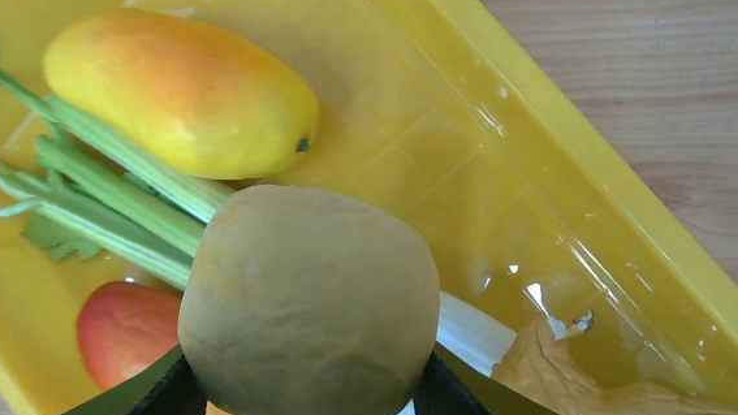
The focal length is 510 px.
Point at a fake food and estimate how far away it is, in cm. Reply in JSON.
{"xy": [178, 90], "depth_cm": 19.3}
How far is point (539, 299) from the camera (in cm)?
22.3
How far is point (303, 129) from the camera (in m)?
0.204
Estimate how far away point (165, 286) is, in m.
0.260
